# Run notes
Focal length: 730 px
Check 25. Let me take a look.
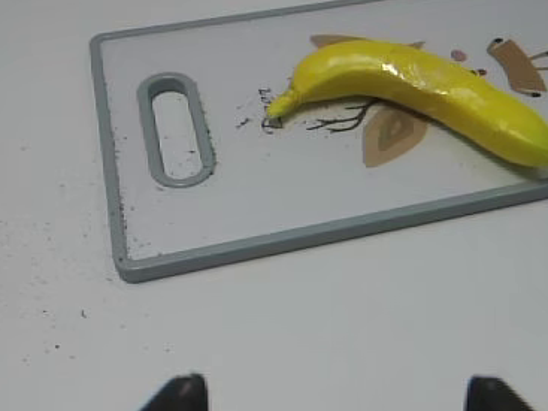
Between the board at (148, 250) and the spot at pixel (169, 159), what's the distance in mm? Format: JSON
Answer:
{"estimate_mm": 77}
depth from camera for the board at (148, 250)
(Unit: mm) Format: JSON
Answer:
{"estimate_mm": 429}
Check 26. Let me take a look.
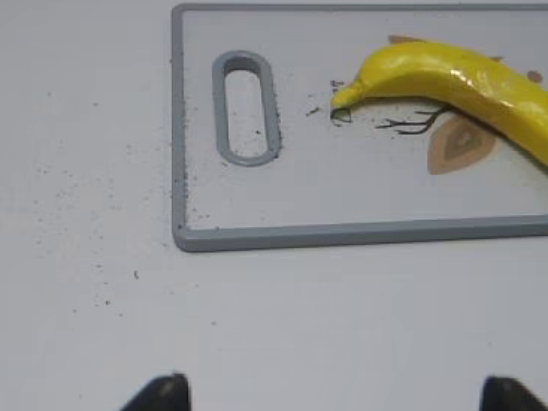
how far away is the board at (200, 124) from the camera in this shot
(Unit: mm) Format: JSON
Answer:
{"estimate_mm": 487}
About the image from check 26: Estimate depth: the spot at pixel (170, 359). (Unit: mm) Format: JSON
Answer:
{"estimate_mm": 378}
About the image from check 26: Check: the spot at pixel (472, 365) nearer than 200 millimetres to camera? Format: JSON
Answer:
{"estimate": false}
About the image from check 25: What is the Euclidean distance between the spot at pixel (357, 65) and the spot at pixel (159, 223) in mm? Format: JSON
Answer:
{"estimate_mm": 165}
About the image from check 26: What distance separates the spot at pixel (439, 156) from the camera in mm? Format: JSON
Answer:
{"estimate_mm": 468}
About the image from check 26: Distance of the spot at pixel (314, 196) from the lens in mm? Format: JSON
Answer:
{"estimate_mm": 445}
